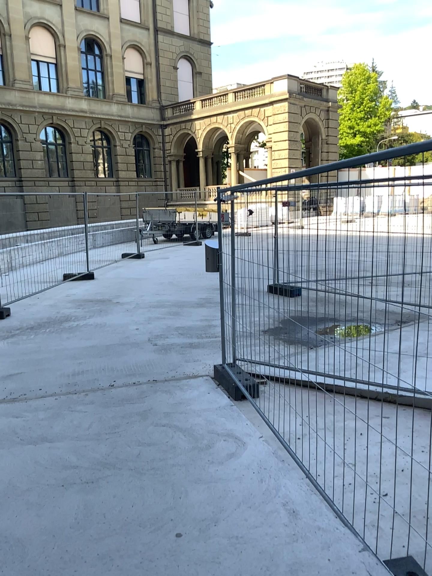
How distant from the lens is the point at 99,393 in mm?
4457

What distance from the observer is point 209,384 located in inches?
186

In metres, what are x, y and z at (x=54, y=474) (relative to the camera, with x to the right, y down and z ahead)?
(-0.97, 1.16, 2.88)

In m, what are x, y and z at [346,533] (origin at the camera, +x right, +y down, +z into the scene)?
(0.61, 1.17, 2.23)

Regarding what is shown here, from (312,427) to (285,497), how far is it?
4.37 ft

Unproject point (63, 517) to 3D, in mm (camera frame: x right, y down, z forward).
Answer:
(-760, 1179, 2393)

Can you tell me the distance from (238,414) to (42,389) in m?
2.02

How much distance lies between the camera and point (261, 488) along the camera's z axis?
2.60m

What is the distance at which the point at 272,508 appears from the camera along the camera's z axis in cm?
239

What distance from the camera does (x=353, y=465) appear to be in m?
3.21

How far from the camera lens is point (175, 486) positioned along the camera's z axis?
2664 millimetres

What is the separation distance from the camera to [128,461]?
3021 millimetres

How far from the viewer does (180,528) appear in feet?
7.38

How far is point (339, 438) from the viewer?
11.7 ft

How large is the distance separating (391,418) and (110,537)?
95.4 inches
